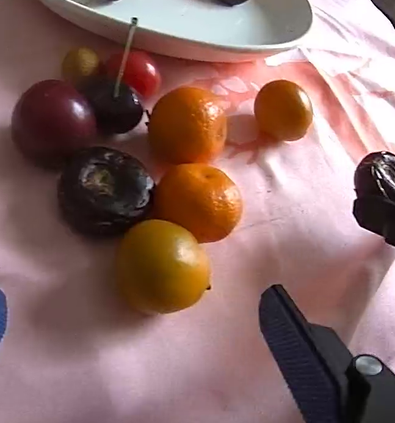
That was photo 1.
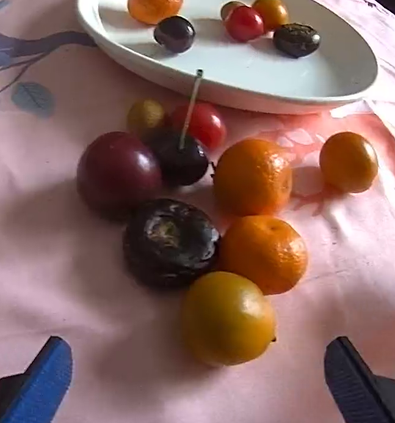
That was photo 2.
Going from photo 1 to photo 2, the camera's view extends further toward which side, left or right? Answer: left
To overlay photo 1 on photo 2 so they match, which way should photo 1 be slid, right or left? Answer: right
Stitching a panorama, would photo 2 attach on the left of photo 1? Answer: yes
